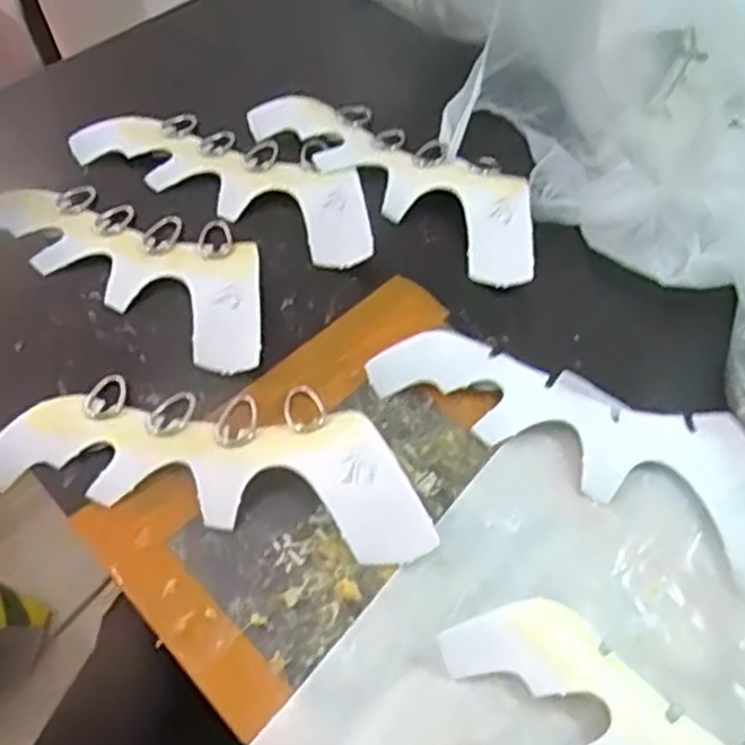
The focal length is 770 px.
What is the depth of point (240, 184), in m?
0.486
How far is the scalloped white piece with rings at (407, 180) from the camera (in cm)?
48.4
